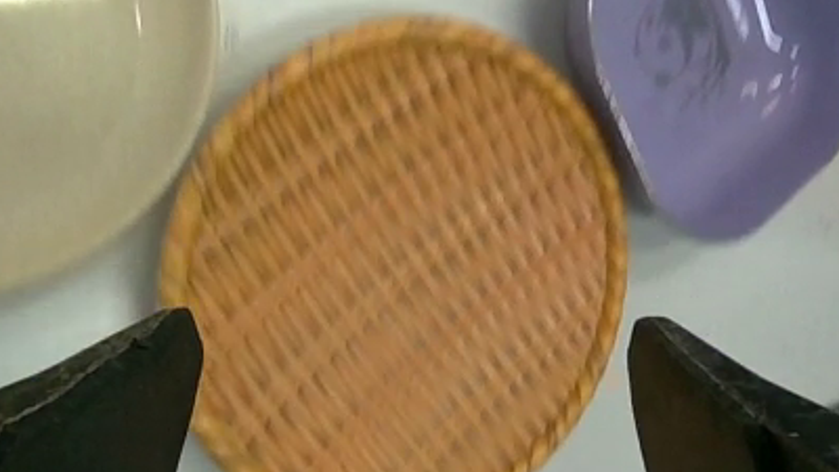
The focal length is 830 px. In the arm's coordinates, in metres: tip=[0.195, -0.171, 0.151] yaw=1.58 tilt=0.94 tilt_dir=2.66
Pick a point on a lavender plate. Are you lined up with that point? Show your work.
Lavender plate: at (714, 26)
Going straight down, the gripper lands at: (217, 266)
Error right in the image ~ 0.224 m
Error up in the image ~ 0.091 m
Image right, in the arm's axes = (cos(yaw), sin(yaw)) = (cos(1.58), sin(1.58)) = (-0.009, 1.000)
Image up, in the arm's axes = (-sin(yaw), cos(yaw)) = (-1.000, -0.009)
Move = error right * image right + error up * image up = 0.224 * (-0.009, 1.000) + 0.091 * (-1.000, -0.009) = (-0.093, 0.223) m
Target = tip + move = (0.195, -0.171) + (-0.093, 0.223) = (0.102, 0.052) m
Length of the move = sqrt((-0.093)**2 + 0.223**2) = 0.242 m
Lined up (within 0.02 m)? 0.242 >= 0.02, so no
